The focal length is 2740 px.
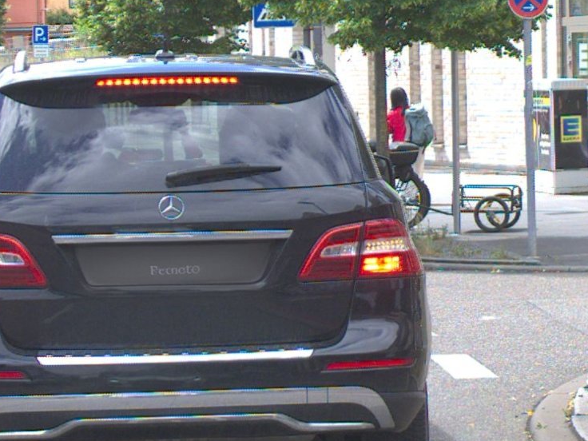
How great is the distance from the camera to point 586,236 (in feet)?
94.5

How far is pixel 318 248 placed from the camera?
939cm

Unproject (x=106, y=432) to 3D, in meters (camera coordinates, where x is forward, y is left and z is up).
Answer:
(9.21, 0.63, -0.71)

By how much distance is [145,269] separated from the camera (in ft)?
30.7

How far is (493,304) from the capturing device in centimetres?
2141

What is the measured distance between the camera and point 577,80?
37.3 metres

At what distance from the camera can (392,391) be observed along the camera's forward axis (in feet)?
30.5

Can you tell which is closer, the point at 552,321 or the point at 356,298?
the point at 356,298

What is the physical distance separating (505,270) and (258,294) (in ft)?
52.8

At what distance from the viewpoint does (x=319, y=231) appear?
9308 mm

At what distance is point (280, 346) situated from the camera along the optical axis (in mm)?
9379

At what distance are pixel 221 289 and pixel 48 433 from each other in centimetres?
76

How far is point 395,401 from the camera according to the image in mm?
9326

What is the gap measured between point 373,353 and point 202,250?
26.7 inches

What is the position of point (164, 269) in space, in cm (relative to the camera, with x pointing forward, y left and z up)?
(935, 44, -17)

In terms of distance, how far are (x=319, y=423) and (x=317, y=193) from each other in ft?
2.66

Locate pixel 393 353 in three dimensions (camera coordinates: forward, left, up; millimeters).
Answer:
(9392, -340, -454)

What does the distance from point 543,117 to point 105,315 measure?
33457 mm

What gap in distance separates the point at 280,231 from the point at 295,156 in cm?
57
